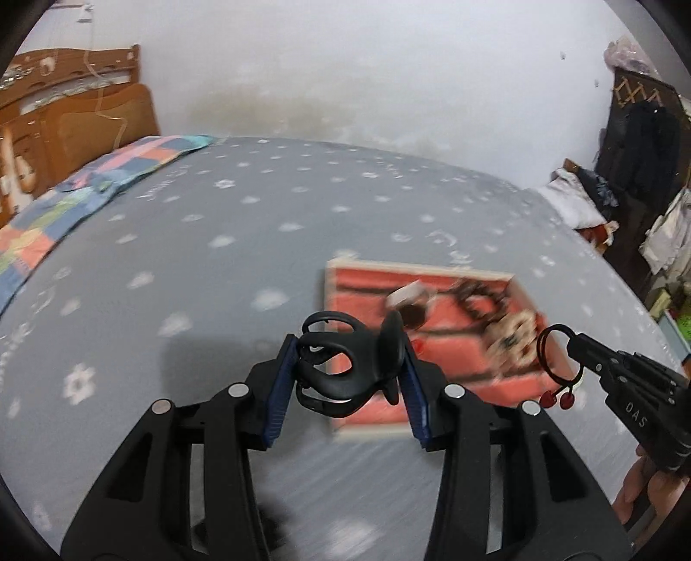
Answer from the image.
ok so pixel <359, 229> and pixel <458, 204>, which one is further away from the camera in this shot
Pixel <458, 204>
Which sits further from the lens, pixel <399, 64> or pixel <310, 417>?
Pixel <399, 64>
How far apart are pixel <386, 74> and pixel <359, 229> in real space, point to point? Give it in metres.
About 1.016 m
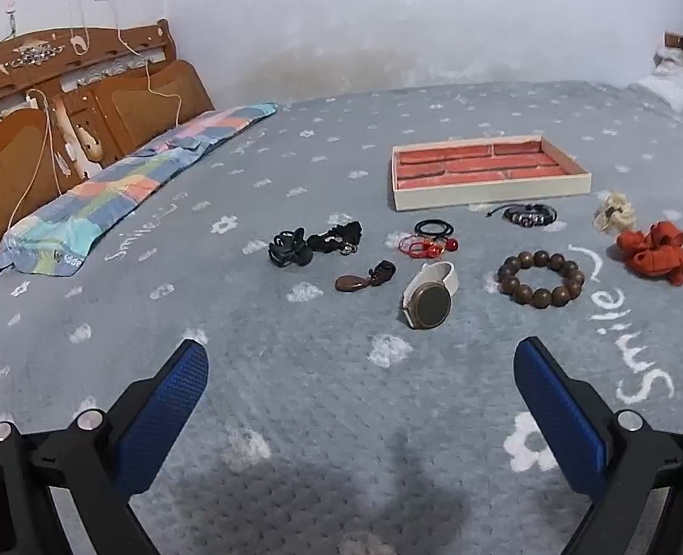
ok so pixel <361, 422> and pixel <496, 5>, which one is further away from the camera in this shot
Pixel <496, 5>
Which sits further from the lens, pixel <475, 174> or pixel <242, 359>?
Pixel <475, 174>
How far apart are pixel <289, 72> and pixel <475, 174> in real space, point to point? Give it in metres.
About 1.368 m
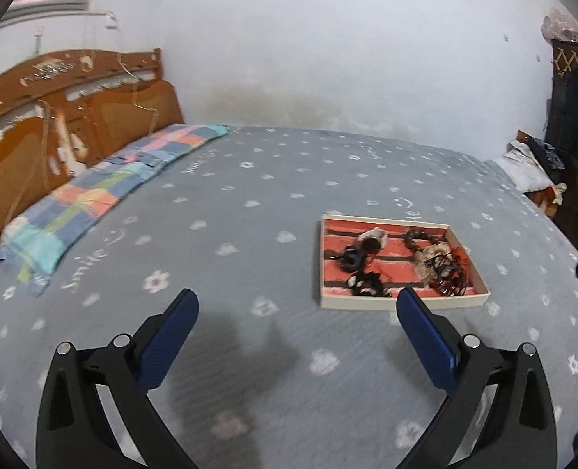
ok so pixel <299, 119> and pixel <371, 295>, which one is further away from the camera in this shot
Pixel <299, 119>
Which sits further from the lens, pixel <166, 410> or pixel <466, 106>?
Pixel <466, 106>
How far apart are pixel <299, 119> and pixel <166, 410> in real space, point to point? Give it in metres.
About 1.521 m
